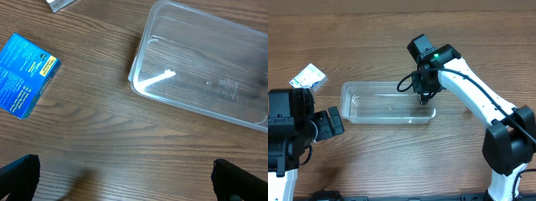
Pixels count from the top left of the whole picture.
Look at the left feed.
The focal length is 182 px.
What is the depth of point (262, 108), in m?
0.36
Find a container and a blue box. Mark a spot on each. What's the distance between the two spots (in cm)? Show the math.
Container: pixel (138, 78), depth: about 33.3 cm
Blue box: pixel (18, 75), depth: about 28.1 cm
Difference in the image plane: about 19.2 cm
Depth difference = 33.3 - 28.1 = 5.2 cm
Straight-line distance = sqrt(difference in the image plane^2 + depth difference^2) = sqrt(19.2^2 + 5.2^2) = 19.9 cm
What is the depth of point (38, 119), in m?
0.31
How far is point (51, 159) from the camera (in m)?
0.31
